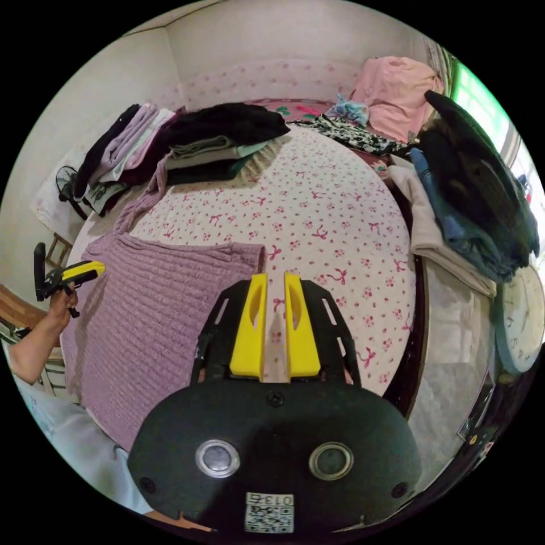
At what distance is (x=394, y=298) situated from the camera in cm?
22.3

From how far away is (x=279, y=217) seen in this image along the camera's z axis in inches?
11.74

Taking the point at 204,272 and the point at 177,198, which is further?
the point at 177,198

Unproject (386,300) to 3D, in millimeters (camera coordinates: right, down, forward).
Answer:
(185, 39, 223)

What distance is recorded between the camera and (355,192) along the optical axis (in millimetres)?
321

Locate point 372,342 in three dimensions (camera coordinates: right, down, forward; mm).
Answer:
(148, 98, 201)

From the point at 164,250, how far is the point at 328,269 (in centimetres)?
32.0

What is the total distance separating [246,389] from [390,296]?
0.272m

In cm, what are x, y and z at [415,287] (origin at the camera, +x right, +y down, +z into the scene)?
(26.6, 2.1, 22.8)

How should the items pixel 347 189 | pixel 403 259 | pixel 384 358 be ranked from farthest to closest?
pixel 347 189 > pixel 403 259 > pixel 384 358

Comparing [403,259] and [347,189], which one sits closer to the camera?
[403,259]

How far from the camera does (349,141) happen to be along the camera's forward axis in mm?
542

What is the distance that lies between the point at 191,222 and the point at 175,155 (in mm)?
226

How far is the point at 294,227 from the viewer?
0.286 m

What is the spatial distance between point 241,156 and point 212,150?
0.078m

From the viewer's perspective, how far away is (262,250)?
0.272 metres

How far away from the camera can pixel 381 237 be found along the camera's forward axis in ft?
0.882

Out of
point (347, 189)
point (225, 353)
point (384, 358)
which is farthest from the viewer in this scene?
point (347, 189)

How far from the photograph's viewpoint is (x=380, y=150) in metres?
0.522

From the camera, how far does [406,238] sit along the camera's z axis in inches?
10.46

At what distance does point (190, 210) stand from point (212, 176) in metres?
0.118

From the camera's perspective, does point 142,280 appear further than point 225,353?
Yes

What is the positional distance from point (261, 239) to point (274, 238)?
2.2 centimetres
